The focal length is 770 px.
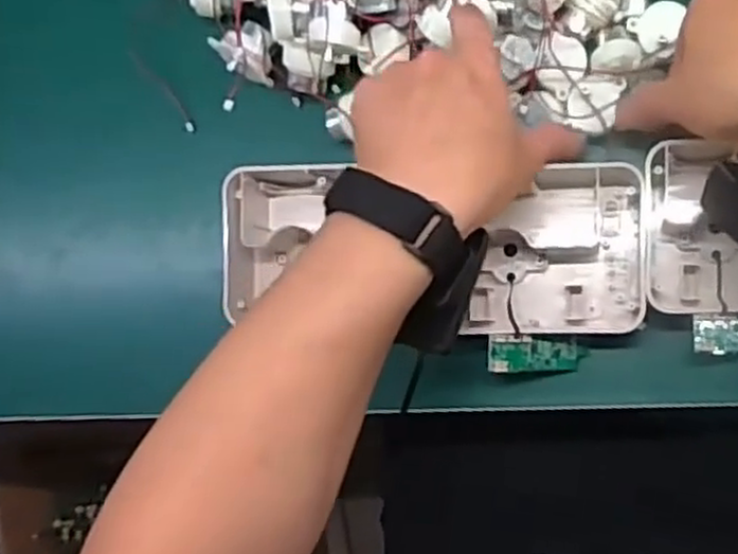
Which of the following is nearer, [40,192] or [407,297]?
[407,297]

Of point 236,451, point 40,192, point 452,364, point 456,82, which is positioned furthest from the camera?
point 40,192

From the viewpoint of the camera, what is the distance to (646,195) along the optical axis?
427 mm

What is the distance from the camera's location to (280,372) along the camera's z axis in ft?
1.160

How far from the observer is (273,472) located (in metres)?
0.356

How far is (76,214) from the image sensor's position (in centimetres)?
59.6

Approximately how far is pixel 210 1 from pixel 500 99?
222mm

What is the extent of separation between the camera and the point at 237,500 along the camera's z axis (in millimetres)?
350

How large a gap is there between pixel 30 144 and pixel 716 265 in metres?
0.467

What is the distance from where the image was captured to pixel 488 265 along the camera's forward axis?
1.592 feet

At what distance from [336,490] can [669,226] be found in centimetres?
24.8

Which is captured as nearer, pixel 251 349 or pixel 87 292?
pixel 251 349

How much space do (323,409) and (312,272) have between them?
6.2 cm

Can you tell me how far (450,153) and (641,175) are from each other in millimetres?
125

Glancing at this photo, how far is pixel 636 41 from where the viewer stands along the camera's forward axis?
0.453m

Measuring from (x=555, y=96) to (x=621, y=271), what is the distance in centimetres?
11.2

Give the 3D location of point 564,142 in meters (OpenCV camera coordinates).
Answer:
(0.115, -0.079, 0.450)

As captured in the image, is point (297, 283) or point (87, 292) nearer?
point (297, 283)

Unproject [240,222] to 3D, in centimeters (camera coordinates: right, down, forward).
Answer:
(-7.4, -3.1, 50.4)

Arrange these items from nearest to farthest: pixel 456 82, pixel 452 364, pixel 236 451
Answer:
pixel 236 451
pixel 456 82
pixel 452 364

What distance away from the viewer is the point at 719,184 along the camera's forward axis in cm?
35.5

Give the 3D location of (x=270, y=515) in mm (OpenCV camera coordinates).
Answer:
(-43, 108, 359)

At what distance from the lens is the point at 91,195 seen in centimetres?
59.0
